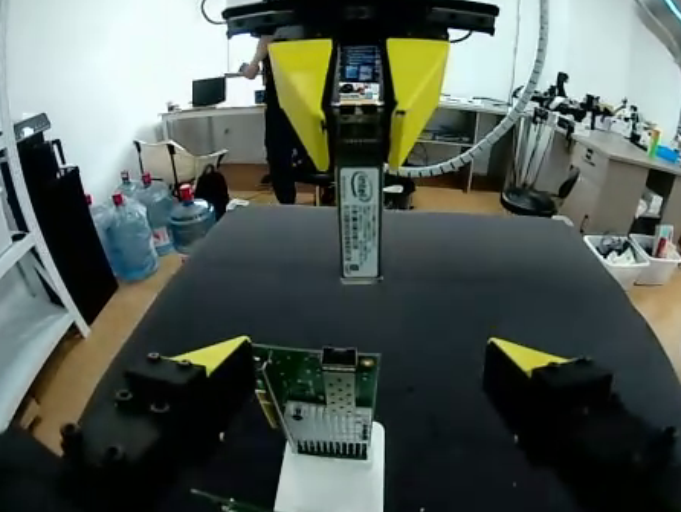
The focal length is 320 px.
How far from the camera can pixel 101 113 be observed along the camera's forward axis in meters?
1.551

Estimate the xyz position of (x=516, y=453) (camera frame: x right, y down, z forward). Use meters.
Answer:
(0.148, 0.179, 0.213)

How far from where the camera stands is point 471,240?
49.7 centimetres

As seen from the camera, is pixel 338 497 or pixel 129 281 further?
pixel 129 281

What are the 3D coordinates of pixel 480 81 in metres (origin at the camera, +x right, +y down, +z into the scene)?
(1.171, -1.465, 2.243)

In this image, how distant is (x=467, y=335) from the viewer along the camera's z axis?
33.8 centimetres

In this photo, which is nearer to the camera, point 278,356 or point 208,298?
point 278,356

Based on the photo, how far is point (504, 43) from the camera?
6.662 ft

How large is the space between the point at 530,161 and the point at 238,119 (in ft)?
8.710

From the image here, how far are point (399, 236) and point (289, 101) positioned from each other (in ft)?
1.388

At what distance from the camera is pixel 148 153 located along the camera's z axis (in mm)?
1732

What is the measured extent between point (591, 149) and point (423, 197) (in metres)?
1.379

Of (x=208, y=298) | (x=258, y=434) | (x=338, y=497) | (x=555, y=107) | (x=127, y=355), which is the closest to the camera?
(x=338, y=497)

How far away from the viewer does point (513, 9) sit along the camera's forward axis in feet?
6.044

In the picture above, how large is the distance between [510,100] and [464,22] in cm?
267.2

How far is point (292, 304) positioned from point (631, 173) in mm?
1968

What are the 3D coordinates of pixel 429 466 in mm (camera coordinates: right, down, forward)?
(69, 177, 218)

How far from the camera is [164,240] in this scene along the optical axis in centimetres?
172.8

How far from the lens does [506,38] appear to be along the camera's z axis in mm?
2008

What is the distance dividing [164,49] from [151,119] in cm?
62.3

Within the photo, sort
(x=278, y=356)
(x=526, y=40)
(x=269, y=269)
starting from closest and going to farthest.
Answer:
(x=278, y=356) < (x=269, y=269) < (x=526, y=40)

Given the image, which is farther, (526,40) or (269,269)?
(526,40)

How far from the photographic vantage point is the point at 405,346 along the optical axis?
33.2cm
